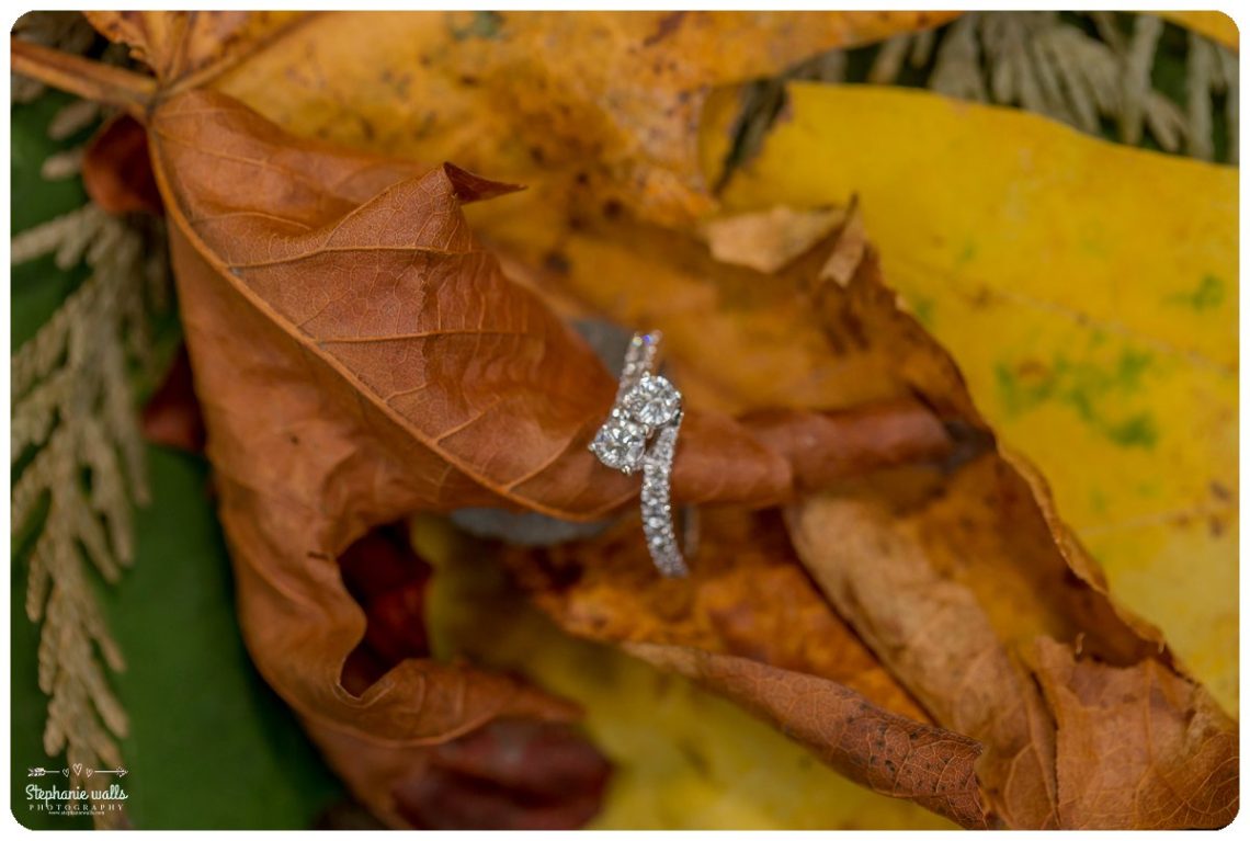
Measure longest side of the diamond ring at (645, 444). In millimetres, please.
~19 millimetres
